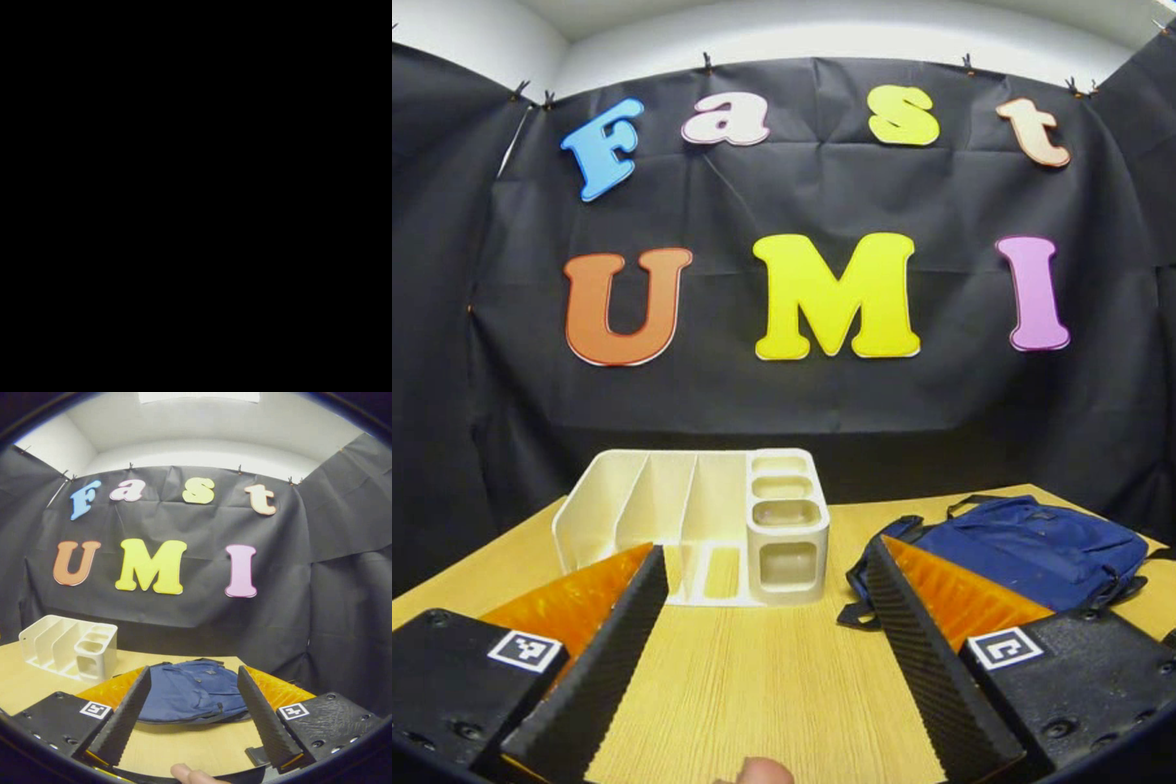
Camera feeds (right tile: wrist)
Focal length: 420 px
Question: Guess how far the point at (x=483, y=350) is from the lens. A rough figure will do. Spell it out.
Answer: eighty-four centimetres

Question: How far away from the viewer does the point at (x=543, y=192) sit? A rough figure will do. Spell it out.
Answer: eighty-five centimetres

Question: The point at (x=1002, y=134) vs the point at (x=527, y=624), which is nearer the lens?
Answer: the point at (x=527, y=624)

